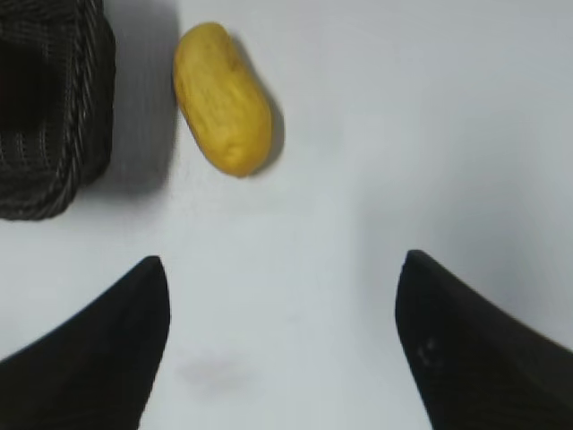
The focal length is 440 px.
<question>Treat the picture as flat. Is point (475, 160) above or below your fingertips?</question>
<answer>above</answer>
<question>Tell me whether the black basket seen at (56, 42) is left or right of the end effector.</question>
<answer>left</answer>
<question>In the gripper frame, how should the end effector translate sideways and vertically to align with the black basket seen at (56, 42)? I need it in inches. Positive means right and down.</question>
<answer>[-8.0, -1.4]</answer>
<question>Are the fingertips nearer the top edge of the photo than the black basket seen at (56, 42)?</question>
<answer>no</answer>
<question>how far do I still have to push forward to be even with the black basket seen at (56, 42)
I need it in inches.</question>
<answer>13.4</answer>
